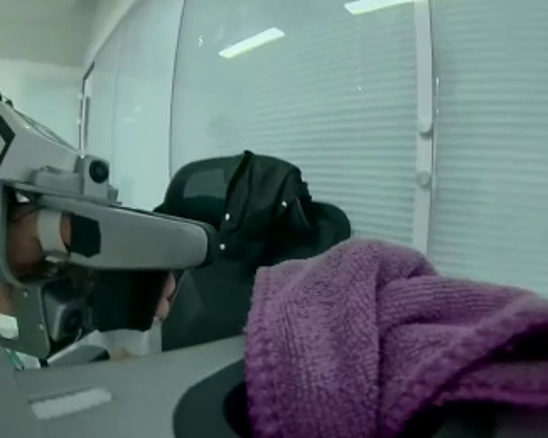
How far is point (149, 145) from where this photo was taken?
55.01 inches

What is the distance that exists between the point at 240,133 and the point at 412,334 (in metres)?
0.88

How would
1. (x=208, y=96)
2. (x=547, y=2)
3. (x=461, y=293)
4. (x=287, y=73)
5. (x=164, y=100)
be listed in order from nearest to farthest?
(x=461, y=293)
(x=547, y=2)
(x=287, y=73)
(x=208, y=96)
(x=164, y=100)

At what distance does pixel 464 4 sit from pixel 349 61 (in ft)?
1.02

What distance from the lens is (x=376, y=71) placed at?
0.51 metres

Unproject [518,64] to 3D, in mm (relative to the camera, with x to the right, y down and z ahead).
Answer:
(467, -311, 293)

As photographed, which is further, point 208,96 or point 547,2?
point 208,96

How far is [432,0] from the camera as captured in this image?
1.238 ft

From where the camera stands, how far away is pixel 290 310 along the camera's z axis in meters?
0.07

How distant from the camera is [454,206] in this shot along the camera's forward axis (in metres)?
0.45

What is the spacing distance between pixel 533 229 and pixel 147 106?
5.805ft

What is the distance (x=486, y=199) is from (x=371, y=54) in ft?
1.44

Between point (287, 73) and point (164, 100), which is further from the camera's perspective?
point (164, 100)

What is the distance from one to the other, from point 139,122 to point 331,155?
1.37 metres

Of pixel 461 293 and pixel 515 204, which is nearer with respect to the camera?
pixel 461 293

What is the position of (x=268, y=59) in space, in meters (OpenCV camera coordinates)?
(-0.039, -0.503, 0.734)

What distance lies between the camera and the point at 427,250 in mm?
498

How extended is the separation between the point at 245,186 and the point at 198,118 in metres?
0.61

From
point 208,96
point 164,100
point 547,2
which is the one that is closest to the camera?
point 547,2

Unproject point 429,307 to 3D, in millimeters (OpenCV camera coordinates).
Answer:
(46, 29, 67)

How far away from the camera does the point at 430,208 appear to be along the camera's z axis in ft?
1.56

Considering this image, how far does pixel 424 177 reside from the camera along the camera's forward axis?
0.47 m

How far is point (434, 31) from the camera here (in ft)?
1.30
